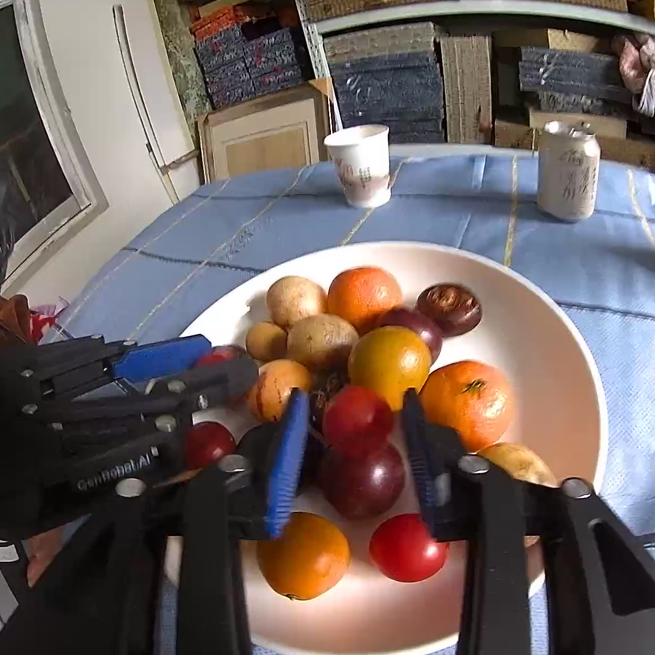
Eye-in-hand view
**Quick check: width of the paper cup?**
0.059 m

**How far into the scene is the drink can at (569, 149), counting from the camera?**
0.253 m

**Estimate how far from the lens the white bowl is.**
0.165 m

